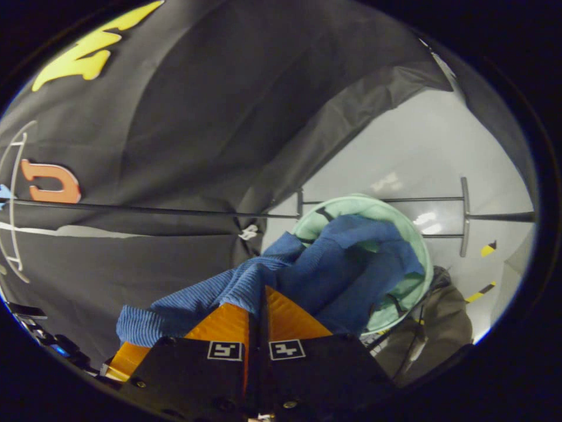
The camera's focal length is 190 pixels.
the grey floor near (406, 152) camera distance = 52 cm
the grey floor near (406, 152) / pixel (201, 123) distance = 66 cm
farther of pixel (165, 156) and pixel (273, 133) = pixel (273, 133)
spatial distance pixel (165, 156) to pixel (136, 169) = 12 cm
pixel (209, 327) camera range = 8 cm
